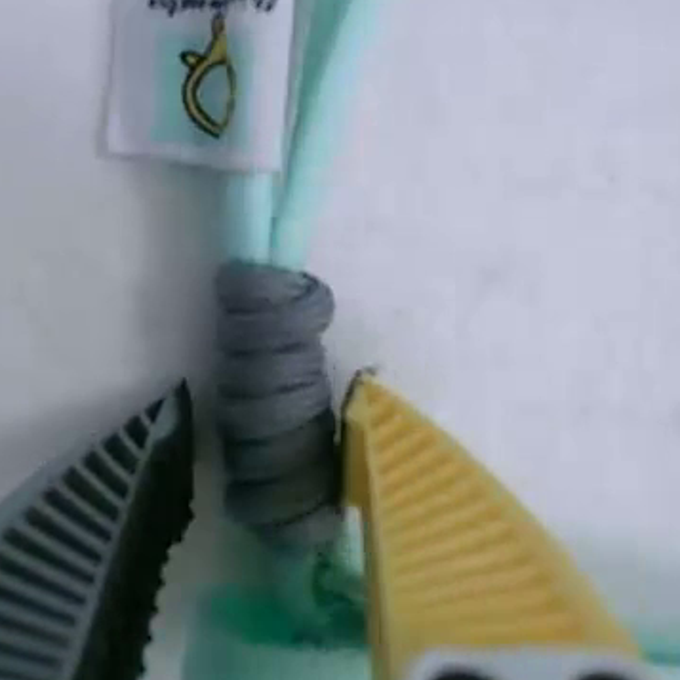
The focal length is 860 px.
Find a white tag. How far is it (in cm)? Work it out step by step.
Position in the image: (200, 18)
Opposite edges: (113, 47), (288, 57)
Apparent span = sqrt((288 - 113)^2 + (57 - 47)^2) = 175 px
Physical span: about 2.6 cm
Distance = focal length * physical span / apparent span = 860 * 2.6 / 175 = 12.8 cm
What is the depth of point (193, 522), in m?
0.129
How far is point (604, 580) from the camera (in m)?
0.152
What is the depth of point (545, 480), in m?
0.148
